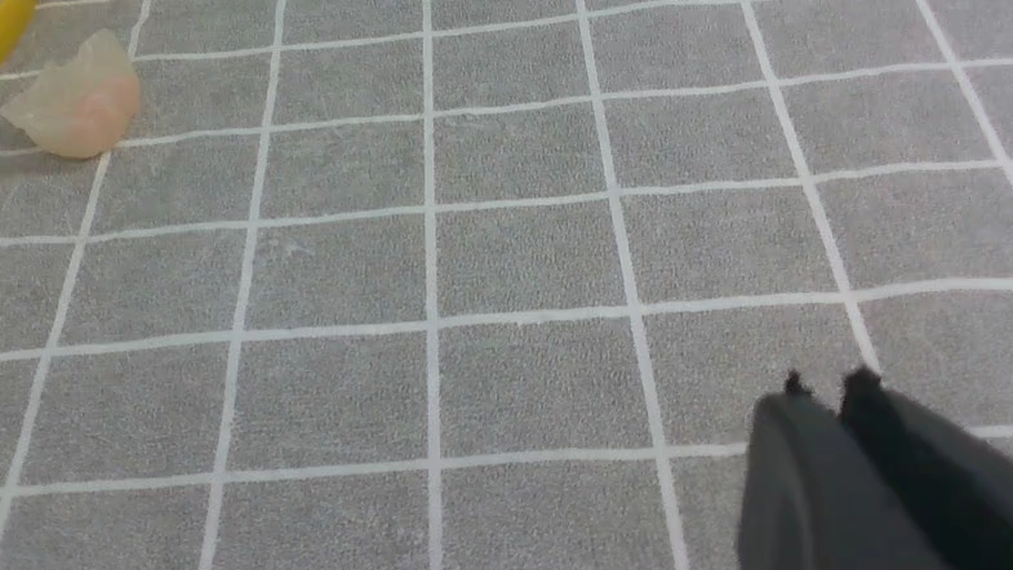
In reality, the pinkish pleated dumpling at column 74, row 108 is 0.037 meters wide.
